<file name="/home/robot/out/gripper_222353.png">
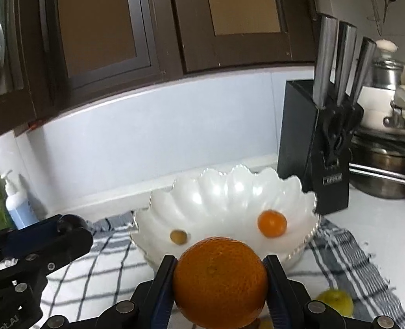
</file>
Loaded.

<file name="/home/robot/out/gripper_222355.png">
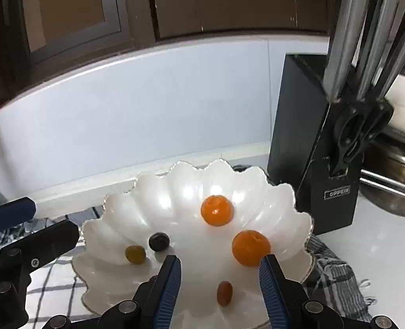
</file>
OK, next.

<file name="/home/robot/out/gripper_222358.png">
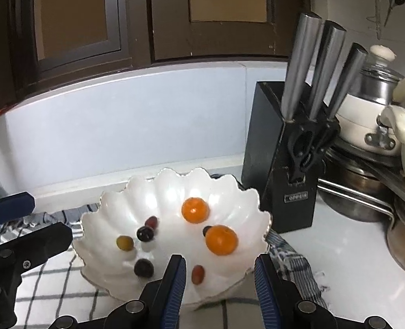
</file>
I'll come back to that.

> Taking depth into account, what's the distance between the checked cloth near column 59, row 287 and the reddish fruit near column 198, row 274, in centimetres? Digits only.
22.7
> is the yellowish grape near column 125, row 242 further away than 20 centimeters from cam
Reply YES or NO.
YES
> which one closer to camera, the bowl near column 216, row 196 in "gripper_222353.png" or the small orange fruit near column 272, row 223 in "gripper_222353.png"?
small orange fruit
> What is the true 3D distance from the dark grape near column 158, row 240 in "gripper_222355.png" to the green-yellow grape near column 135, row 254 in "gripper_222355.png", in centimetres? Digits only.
3.7
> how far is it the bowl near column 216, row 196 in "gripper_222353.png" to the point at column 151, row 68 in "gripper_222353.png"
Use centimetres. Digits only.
36.7
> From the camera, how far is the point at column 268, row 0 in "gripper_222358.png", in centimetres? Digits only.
44.6
